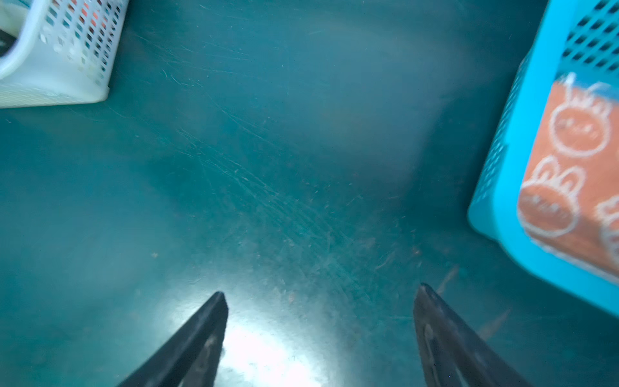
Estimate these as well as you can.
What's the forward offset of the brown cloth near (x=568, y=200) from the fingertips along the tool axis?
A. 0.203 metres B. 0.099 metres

B.

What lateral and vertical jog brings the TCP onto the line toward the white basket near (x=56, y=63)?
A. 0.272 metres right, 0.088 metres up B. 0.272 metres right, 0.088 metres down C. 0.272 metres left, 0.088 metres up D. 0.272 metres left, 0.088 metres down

C.

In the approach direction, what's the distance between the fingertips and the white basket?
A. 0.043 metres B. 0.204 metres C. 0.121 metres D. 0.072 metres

B.

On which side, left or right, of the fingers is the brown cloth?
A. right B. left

A.

